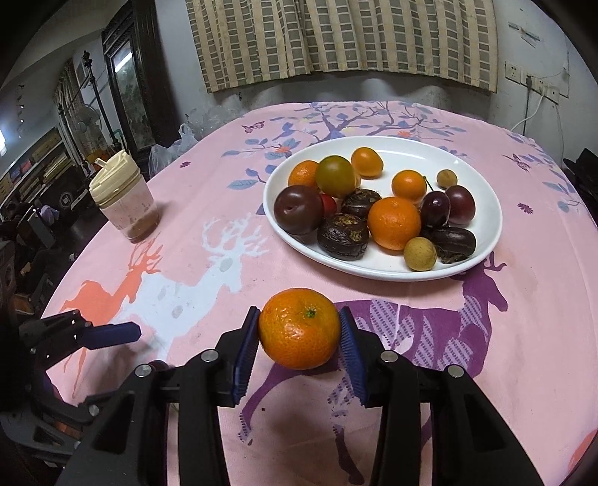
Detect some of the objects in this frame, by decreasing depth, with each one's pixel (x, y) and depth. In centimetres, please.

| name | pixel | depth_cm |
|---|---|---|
| clear plastic bag | [217, 116] | 100.9 |
| clear plastic bag | [160, 157] | 99.4 |
| white oval plate | [397, 154] | 28.4 |
| red cherry tomato | [330, 207] | 20.5 |
| dark red grape | [298, 209] | 17.2 |
| dark red grape | [462, 205] | 17.1 |
| dark red grape | [435, 208] | 15.5 |

